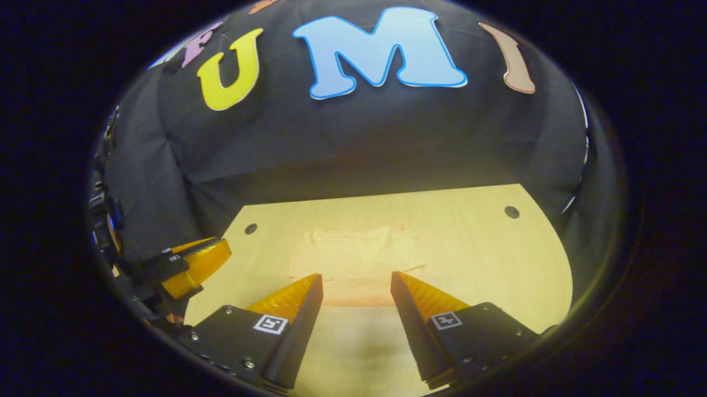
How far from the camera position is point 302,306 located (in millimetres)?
89

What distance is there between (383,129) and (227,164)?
0.559 m

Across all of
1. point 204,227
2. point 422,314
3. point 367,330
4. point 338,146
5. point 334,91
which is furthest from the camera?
point 204,227

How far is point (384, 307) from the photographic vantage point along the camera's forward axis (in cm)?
27.2

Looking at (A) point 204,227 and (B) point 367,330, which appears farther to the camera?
(A) point 204,227

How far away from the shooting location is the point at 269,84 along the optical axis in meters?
0.320

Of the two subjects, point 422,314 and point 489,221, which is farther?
point 489,221

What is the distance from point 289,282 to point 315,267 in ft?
0.249

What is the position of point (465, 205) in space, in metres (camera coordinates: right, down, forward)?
(0.340, 0.011, 0.464)

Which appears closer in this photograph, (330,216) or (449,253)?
(449,253)

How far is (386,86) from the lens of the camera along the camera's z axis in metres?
0.320

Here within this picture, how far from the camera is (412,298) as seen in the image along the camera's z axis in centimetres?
9.8

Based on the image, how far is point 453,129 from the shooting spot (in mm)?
372

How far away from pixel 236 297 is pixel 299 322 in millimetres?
412

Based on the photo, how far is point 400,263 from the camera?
35.9 cm

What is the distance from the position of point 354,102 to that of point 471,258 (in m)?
0.495

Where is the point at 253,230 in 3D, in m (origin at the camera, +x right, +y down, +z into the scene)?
(-0.347, 0.106, 0.530)

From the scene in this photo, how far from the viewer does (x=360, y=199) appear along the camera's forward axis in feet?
1.913

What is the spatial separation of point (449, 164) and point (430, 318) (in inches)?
19.85

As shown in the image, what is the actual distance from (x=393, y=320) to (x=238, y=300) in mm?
364

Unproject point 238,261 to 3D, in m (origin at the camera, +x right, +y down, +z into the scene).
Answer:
(-0.343, 0.198, 0.416)

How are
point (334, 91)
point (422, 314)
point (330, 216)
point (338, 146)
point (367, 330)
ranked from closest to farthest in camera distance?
1. point (422, 314)
2. point (367, 330)
3. point (334, 91)
4. point (338, 146)
5. point (330, 216)

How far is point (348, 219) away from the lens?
1.682 ft
